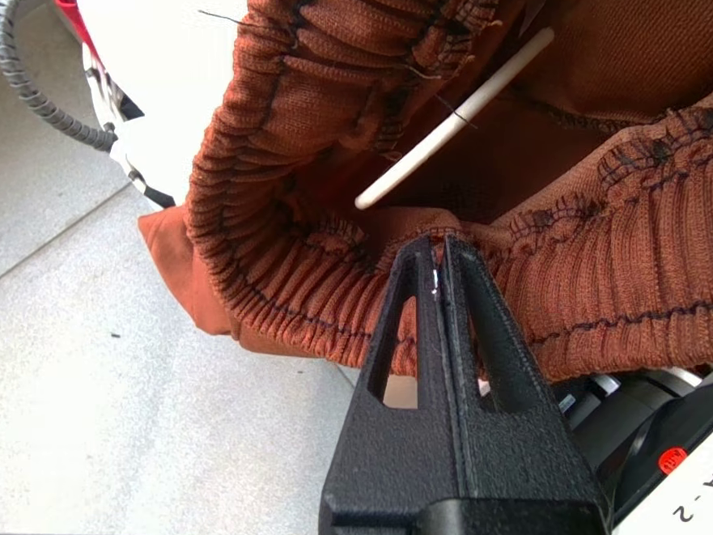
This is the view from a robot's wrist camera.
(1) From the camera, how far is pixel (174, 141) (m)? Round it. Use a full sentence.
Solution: Pixel (174, 141) lies at roughly 0.36 m from the camera.
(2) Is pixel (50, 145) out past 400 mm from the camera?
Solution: Yes
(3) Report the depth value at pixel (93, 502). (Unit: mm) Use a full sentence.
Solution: Pixel (93, 502) has a depth from the camera of 704 mm.
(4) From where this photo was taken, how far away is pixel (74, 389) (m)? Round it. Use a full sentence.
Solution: Pixel (74, 389) sits 0.71 m from the camera.
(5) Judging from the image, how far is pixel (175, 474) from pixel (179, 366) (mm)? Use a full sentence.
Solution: In the real scene, pixel (175, 474) and pixel (179, 366) are separated by 145 mm, point to point.
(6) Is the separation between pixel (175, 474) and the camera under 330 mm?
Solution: No
